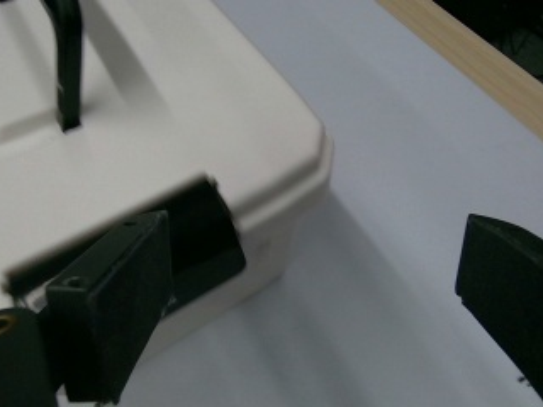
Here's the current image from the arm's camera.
<question>Looking at this photo, what's the depth of the point at (336, 68)?</question>
<answer>~0.366 m</answer>
<question>What's the distance from my viewpoint to the point at (414, 63)?</question>
<answer>~0.371 m</answer>
<question>Length of the straight line joining the point at (202, 270) and the point at (340, 373)?</question>
<answer>~0.128 m</answer>
<question>Looking at this photo, is the point at (202, 270) farther from the camera than the point at (348, 373)? Yes or no?</question>
<answer>no</answer>
<question>Which is the closer of the two, the point at (457, 317) or the point at (423, 119)?</question>
<answer>the point at (457, 317)</answer>
<question>Estimate the distance from the camera to the point at (340, 373).</question>
<answer>~0.234 m</answer>
